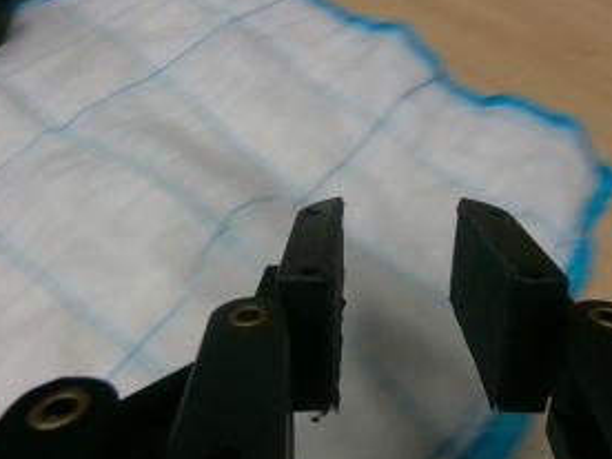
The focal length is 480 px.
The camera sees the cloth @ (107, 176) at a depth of 18 centimetres.
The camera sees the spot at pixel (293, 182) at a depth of 18 centimetres.
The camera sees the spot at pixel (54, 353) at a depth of 15 centimetres.
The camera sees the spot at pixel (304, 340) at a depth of 8 centimetres.
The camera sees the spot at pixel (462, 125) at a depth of 19 centimetres.
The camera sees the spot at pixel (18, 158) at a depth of 19 centimetres.
